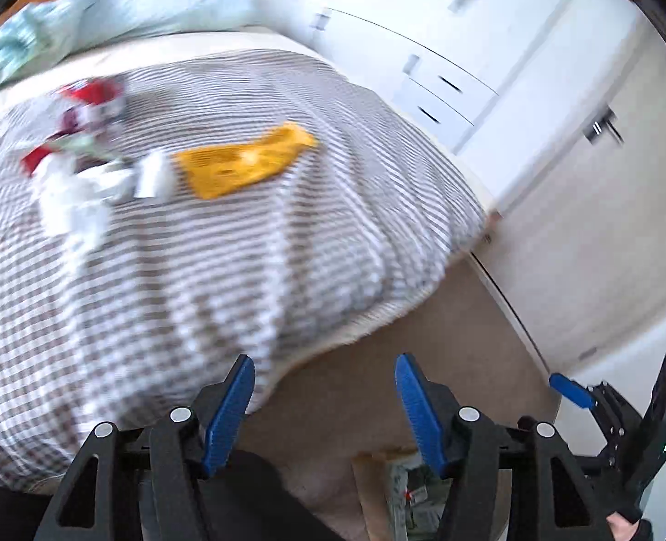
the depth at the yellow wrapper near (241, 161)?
around 32.9 cm

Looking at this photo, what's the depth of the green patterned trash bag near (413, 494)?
around 37.4 cm

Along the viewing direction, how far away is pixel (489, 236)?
around 116.3 cm

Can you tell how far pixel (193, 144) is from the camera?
around 33.7 cm

